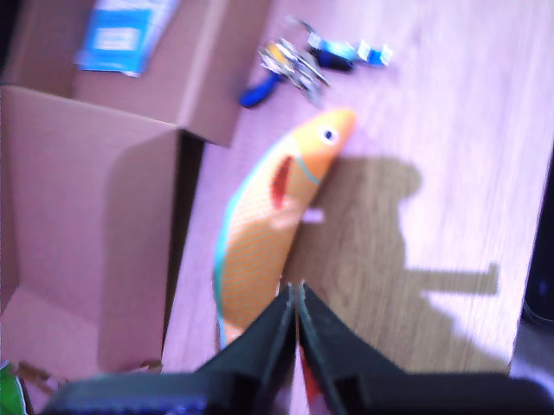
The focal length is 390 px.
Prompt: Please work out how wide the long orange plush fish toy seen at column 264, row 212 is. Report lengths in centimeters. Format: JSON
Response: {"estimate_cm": 5.0}

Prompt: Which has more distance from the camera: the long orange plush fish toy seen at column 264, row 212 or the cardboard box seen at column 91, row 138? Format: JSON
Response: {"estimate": "cardboard box"}

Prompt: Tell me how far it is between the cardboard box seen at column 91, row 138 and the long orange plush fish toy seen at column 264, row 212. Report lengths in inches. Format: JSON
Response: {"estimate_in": 6.3}

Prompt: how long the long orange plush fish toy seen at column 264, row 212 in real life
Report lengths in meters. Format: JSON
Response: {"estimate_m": 0.158}

